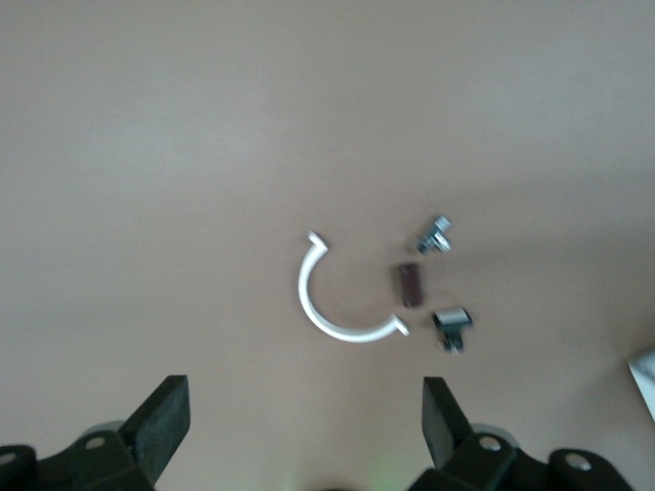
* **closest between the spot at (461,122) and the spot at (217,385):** the spot at (461,122)
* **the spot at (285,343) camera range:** 60.6 cm
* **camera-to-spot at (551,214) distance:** 56.1 cm
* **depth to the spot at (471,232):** 56.8 cm
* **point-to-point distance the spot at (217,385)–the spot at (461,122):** 53.1 cm
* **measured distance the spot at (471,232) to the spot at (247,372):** 39.9 cm
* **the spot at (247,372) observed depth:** 61.7 cm
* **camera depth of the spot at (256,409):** 63.1 cm
